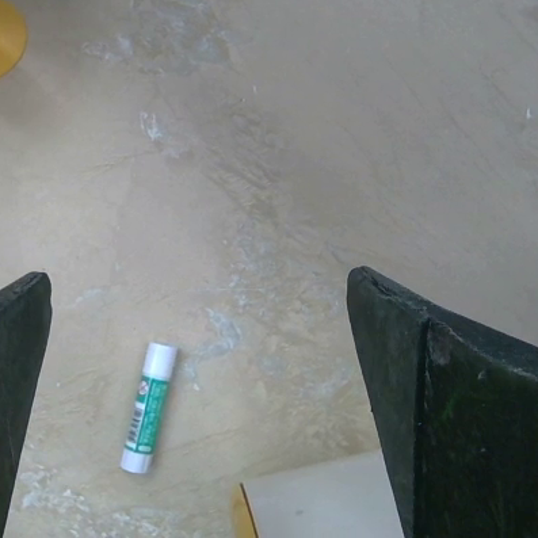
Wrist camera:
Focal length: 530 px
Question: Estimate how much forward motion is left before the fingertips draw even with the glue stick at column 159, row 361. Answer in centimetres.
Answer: Around 6.6 centimetres to go.

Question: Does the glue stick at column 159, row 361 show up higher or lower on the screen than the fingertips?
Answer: In the image, the glue stick at column 159, row 361 appears lower than the fingertips.

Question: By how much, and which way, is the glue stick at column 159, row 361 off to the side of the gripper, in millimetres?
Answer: Best guess: 24 millimetres to the left.

